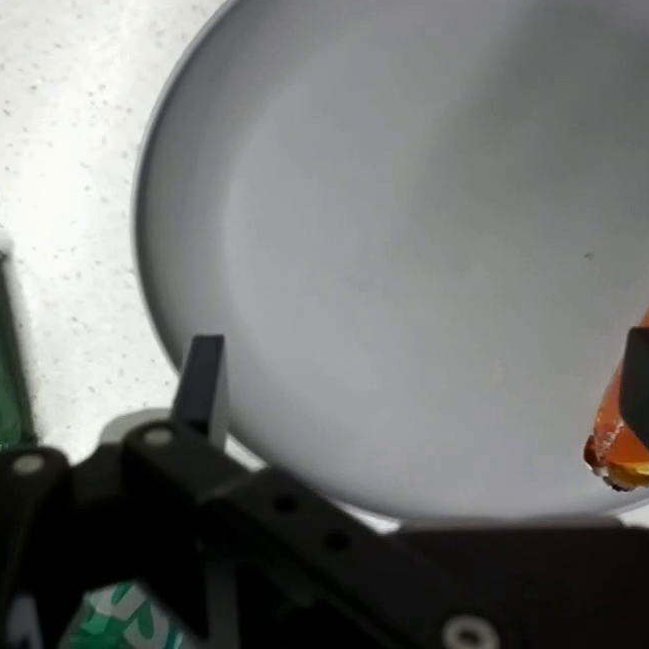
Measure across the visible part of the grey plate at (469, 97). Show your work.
Real span ≈ 19.3 cm
Edges: (233, 0), (644, 309)
Span in pixels = √((644 − 233)² + (309 − 0)²) = 514 px
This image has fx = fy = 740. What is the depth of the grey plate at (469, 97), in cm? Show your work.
Distance = focal length × real span / span in pixels = 740 × 19.3 / 514 = 27.8 cm
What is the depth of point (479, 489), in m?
0.338
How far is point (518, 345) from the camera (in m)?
0.304
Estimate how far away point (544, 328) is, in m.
0.298
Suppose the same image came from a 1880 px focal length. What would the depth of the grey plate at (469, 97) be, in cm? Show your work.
Distance = focal length × real span / span in pixels = 1880 × 19.3 / 514 = 70.6 cm
